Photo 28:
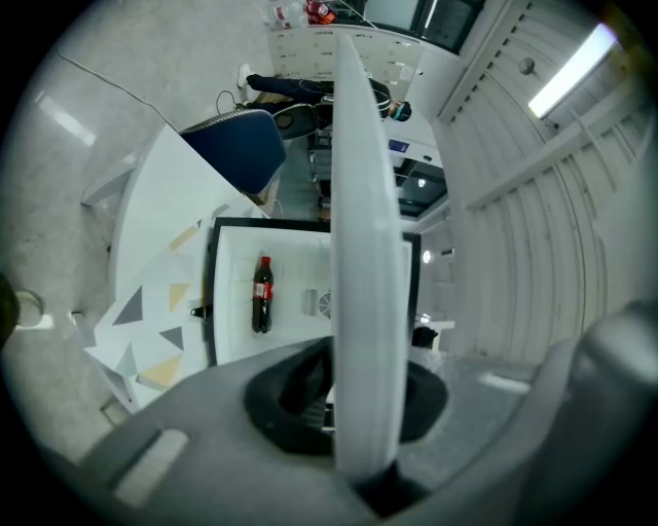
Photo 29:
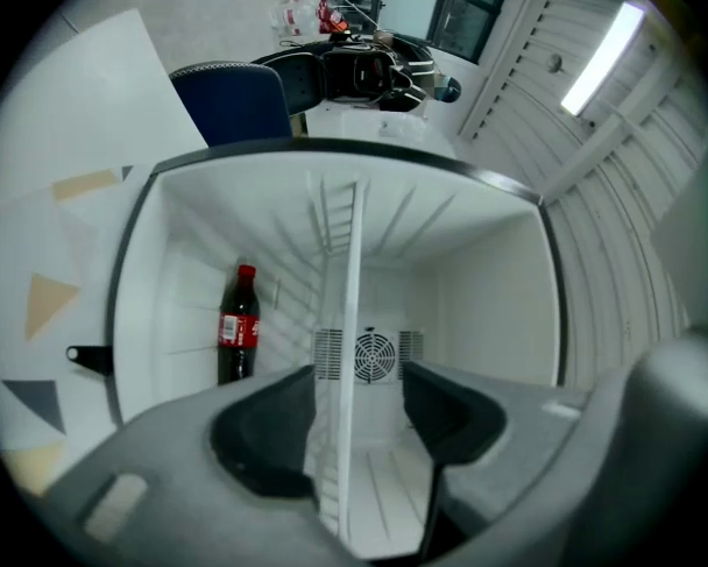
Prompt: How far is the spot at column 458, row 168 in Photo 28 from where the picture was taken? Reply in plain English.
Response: About 1.8 meters.

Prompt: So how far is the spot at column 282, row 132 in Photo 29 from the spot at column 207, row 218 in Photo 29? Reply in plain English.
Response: About 0.5 meters.

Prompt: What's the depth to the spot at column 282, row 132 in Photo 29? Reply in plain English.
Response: Roughly 0.4 meters.

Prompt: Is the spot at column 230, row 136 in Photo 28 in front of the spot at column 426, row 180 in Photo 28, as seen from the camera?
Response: yes

